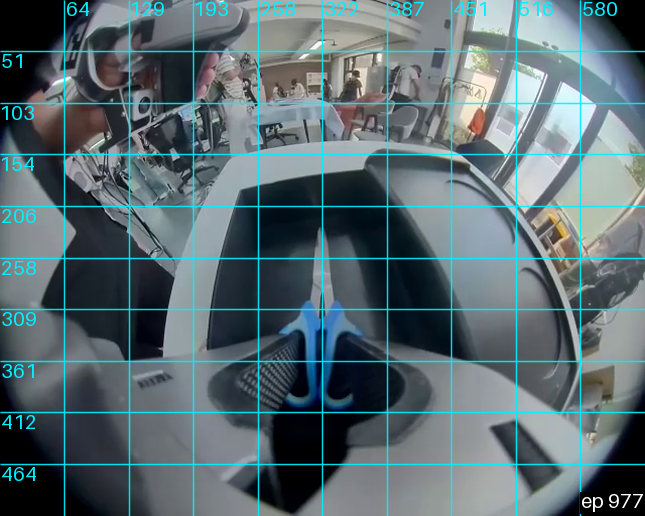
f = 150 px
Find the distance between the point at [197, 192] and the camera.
1585 mm
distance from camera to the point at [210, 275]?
148 mm
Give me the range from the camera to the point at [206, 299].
134 mm
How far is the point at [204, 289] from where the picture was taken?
140 mm
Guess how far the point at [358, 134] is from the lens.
1211 mm
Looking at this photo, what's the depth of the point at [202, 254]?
162 mm
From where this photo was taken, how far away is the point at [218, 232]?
179 mm
